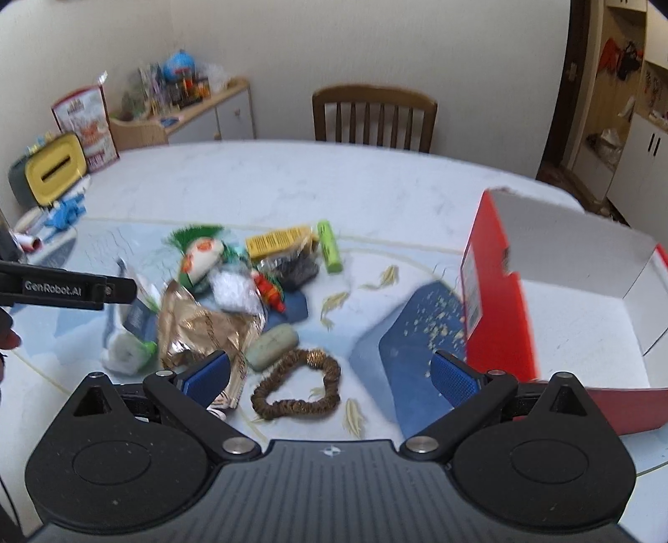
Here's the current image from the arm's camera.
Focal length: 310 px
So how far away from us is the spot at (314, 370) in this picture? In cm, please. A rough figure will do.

27 cm

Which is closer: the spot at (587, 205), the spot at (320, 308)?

The spot at (320, 308)

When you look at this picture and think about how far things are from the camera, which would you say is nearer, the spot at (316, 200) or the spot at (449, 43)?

The spot at (316, 200)

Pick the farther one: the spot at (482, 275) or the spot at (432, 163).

The spot at (432, 163)

